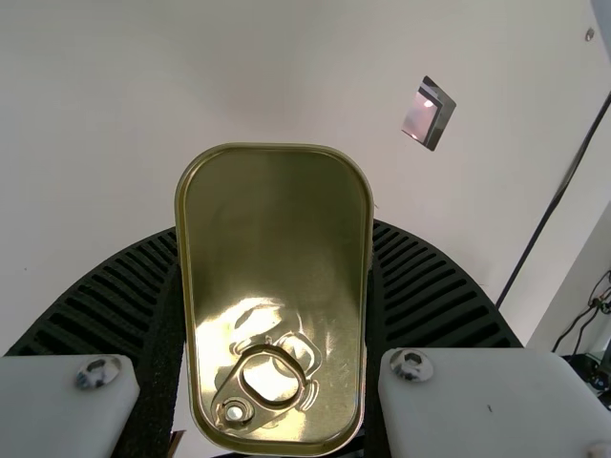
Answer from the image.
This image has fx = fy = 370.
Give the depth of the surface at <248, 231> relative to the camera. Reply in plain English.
Measured from the camera, the surface at <248, 231> is 4.1 inches away.
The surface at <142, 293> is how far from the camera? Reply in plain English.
The surface at <142, 293> is at a depth of 3.8 inches.
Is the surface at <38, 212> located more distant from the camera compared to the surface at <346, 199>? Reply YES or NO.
YES
